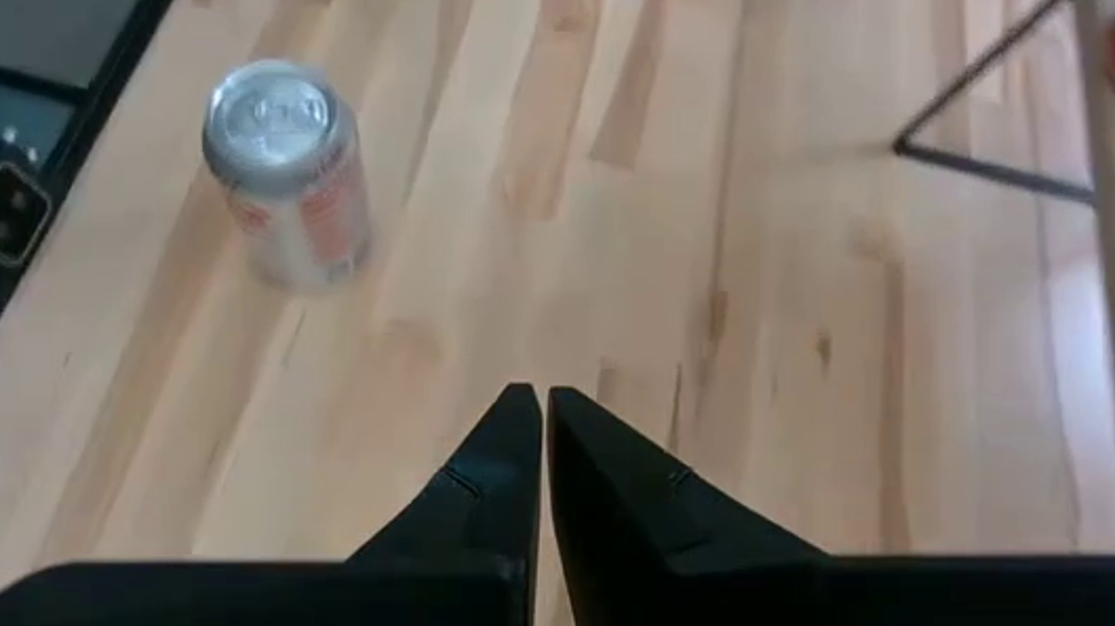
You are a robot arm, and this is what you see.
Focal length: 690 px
The silver Diet Coke can is approximately 6.1 centimetres in width.
When the silver Diet Coke can and the black shelf leg are compared by camera distance, the farther is the black shelf leg.
